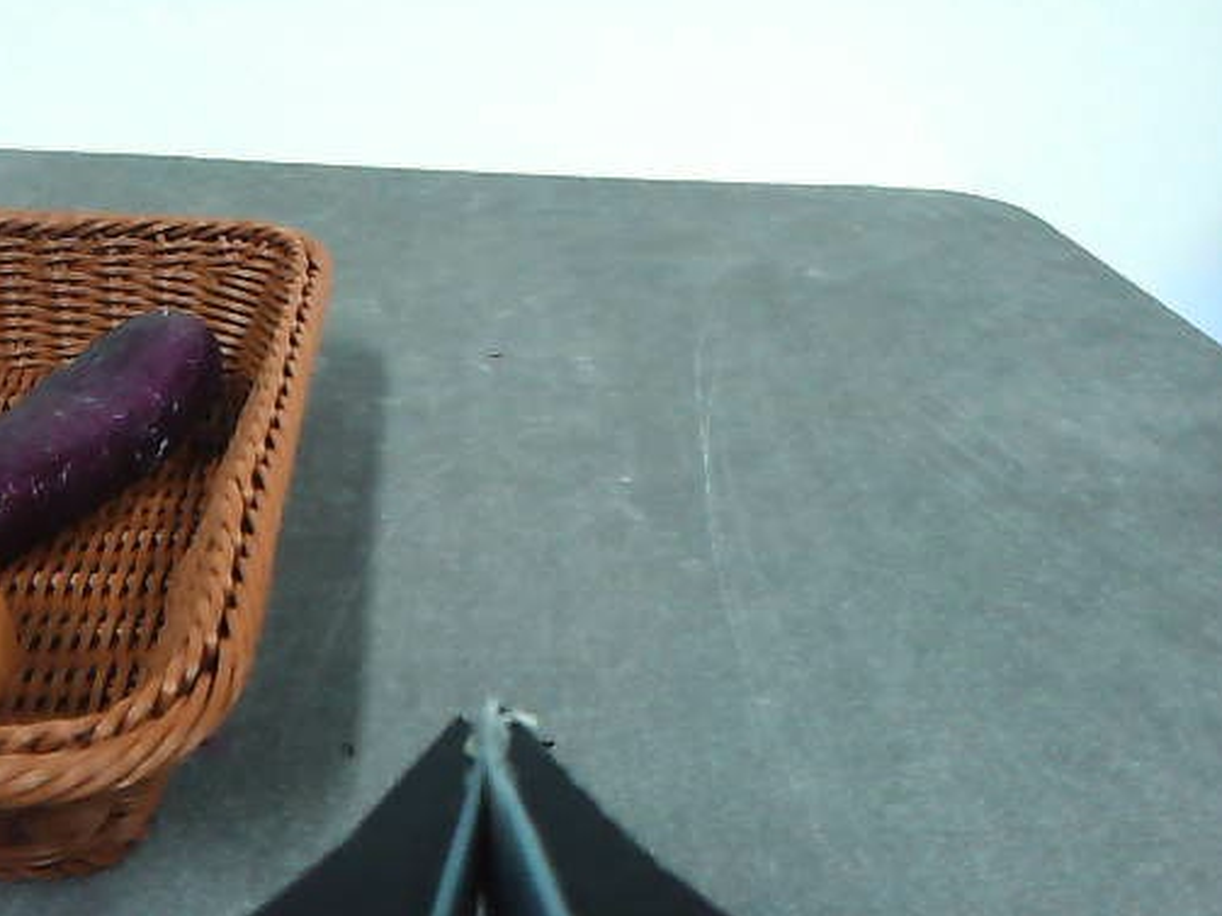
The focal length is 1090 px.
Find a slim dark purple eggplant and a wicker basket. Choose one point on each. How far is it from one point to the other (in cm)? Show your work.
Slim dark purple eggplant: pixel (115, 411), depth ≈ 33.5 cm
Wicker basket: pixel (142, 606), depth ≈ 31.8 cm
Offset in the image plane ≈ 6.0 cm
Depth offset = 33.5 − 31.8 = 1.7 cm
Distance = √(offset in the image plane² + depth offset²) = √(6.0² + 1.7²) = 6.2 cm
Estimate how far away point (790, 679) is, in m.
0.325
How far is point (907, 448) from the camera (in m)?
0.446
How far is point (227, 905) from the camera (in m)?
0.250
